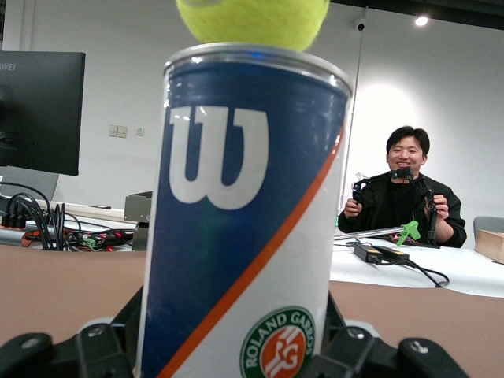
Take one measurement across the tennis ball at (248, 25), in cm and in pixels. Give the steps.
True size ~ 5.4 cm
Endpoints: (186, 25), (320, 25)
Size in pixels = 320 - 186 = 134 px
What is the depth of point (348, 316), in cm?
42.5
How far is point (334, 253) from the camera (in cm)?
88.6
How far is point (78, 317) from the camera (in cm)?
32.8
